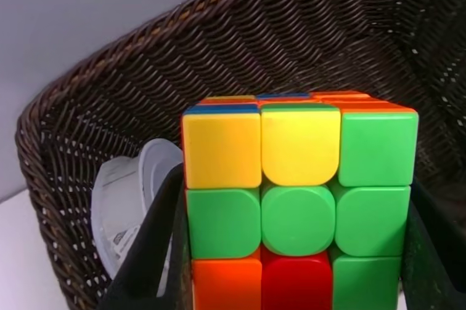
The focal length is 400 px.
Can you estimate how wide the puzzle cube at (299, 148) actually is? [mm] 20
